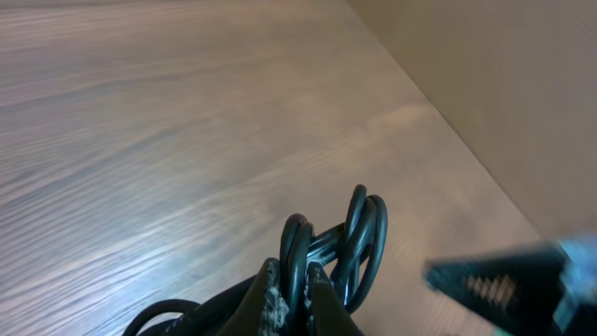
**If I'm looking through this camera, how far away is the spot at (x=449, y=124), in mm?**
747 millimetres

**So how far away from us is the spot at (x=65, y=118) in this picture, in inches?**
15.2 inches

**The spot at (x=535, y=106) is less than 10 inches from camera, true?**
No

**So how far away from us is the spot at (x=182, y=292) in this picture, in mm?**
349 millimetres

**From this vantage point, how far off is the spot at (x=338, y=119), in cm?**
59.3 centimetres

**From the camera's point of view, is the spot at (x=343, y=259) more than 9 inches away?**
No

